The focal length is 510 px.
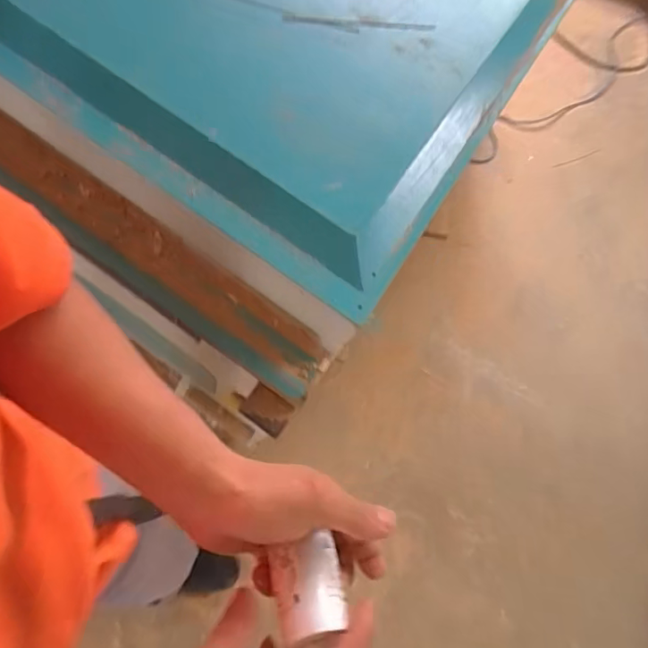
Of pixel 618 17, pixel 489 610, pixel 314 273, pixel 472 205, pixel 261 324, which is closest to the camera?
pixel 314 273

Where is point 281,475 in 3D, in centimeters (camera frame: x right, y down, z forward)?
(-2.6, 8.9, 32.4)

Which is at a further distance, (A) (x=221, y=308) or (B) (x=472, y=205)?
(B) (x=472, y=205)

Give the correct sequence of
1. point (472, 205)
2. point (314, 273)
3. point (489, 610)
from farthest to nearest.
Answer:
point (472, 205)
point (489, 610)
point (314, 273)

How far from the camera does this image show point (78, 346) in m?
0.34

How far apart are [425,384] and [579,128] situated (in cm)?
123.1

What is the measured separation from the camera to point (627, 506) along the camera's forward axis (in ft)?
4.64

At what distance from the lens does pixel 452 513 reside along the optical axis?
4.529ft

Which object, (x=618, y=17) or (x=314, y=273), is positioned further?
(x=618, y=17)

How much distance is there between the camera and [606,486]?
4.702 ft

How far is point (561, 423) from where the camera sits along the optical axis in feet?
4.88

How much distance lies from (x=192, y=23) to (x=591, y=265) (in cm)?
146.4

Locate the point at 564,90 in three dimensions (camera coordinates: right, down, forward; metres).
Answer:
(0.951, -0.932, 1.926)

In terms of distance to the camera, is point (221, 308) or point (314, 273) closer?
point (314, 273)

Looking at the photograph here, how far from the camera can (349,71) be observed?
2.641 feet

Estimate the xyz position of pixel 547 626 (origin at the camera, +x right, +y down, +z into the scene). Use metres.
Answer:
(0.532, 0.705, 1.333)

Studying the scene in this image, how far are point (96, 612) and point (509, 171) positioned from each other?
5.684 feet

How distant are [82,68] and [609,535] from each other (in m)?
1.57

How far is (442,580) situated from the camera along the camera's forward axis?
1.33m

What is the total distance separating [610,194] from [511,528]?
1.21 m

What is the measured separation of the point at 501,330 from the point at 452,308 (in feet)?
0.52

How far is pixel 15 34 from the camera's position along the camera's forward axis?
0.69m

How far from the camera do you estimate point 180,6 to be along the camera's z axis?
0.86 meters
